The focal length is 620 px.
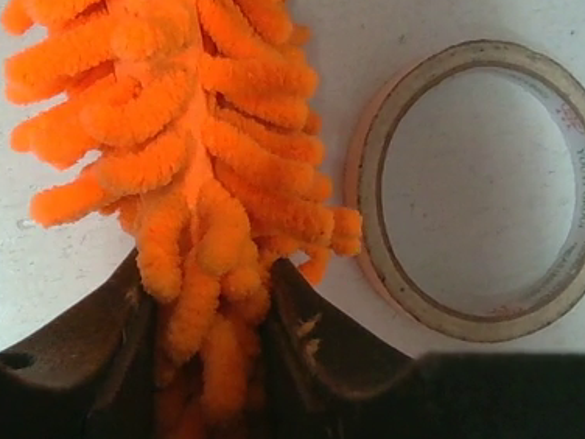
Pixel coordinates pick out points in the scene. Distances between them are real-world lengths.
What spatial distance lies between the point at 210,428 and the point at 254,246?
0.033 meters

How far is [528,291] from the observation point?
0.704 ft

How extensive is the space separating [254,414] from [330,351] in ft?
0.114

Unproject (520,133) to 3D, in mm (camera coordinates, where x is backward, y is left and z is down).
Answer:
(-208, -73, -28)

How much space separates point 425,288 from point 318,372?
0.135 metres

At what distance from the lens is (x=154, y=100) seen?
10.6 centimetres

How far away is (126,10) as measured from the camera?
0.109m

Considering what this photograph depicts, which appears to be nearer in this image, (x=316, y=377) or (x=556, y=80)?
(x=316, y=377)

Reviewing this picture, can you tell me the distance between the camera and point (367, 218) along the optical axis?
186 millimetres

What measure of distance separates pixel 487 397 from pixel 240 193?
8.8cm

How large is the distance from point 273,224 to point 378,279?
73 mm

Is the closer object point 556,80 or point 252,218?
point 252,218

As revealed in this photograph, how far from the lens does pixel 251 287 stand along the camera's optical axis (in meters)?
0.110

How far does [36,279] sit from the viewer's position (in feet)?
0.528

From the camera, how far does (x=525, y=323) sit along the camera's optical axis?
208 mm

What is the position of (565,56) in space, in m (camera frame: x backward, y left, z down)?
(-0.212, -0.090, -0.054)

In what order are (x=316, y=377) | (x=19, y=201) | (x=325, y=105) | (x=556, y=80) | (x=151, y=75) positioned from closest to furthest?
(x=316, y=377), (x=151, y=75), (x=19, y=201), (x=325, y=105), (x=556, y=80)

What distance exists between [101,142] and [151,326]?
0.117 ft

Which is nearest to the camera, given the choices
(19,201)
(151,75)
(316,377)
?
(316,377)

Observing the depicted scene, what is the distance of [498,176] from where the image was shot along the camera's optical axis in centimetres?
20.7

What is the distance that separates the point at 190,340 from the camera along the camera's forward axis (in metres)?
0.106

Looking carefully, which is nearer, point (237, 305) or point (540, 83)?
point (237, 305)

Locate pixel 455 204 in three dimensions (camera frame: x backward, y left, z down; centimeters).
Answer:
(-20.2, -5.1, -0.5)
